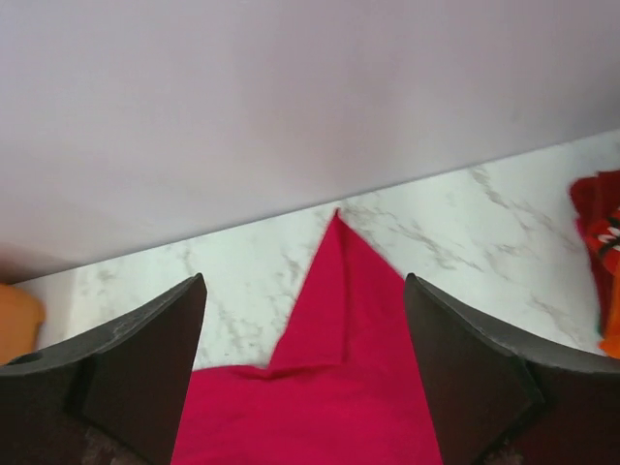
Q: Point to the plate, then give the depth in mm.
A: not in view
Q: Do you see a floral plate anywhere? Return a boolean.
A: false
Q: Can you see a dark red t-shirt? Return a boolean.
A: true
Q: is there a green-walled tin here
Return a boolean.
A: false
